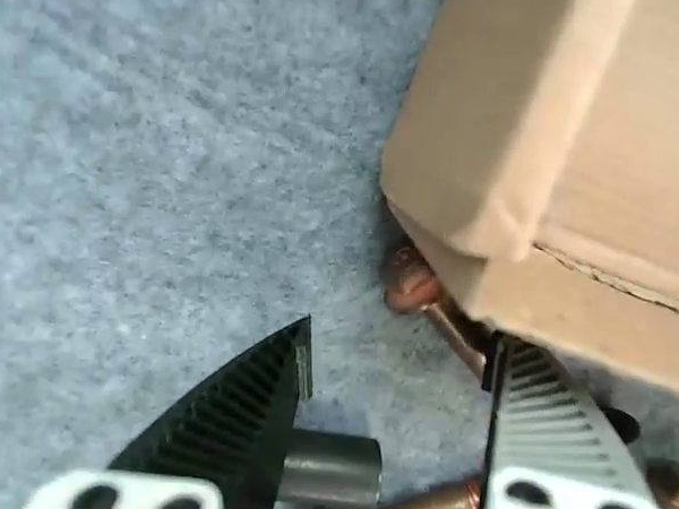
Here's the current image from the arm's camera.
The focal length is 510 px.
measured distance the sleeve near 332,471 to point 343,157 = 7.7 cm
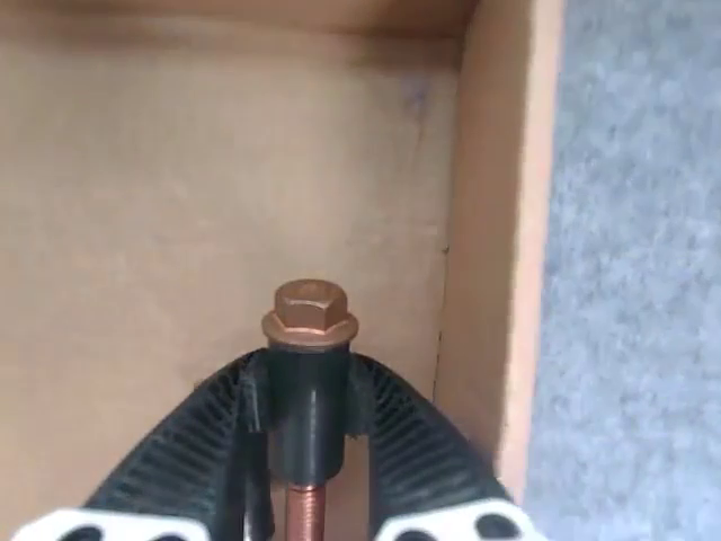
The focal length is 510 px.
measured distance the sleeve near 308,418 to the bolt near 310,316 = 2.5 cm
